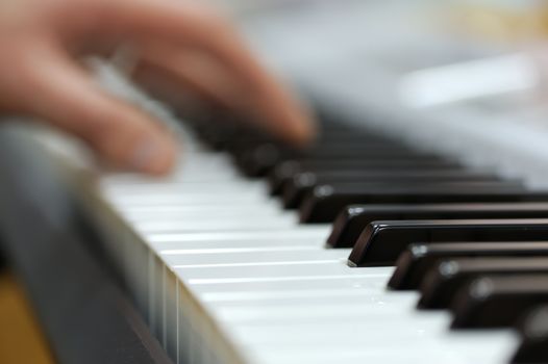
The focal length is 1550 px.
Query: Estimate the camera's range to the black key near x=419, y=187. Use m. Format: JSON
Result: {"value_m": 0.553}
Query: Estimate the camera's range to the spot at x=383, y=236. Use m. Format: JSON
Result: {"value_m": 0.459}
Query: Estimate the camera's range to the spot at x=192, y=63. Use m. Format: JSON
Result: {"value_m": 0.801}
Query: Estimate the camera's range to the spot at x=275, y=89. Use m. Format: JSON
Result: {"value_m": 0.741}
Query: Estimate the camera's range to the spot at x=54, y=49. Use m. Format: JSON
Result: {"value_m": 0.695}
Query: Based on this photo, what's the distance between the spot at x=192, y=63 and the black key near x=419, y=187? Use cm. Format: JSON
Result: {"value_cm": 27.3}
